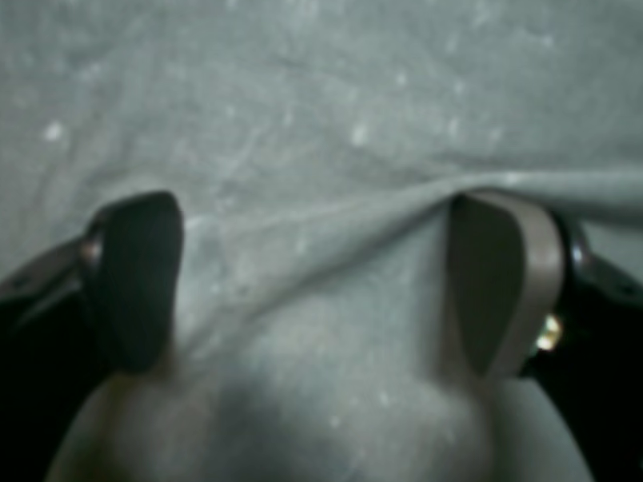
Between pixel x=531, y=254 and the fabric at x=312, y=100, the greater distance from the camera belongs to the fabric at x=312, y=100.
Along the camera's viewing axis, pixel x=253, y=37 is 4.0 in out.
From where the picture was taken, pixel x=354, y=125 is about 3.9 in away.
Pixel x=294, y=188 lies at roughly 4.0 in from the camera.
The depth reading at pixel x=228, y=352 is 4.1 in.
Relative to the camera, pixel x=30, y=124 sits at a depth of 4.1 in.
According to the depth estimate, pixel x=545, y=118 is 3.9 in from the camera.
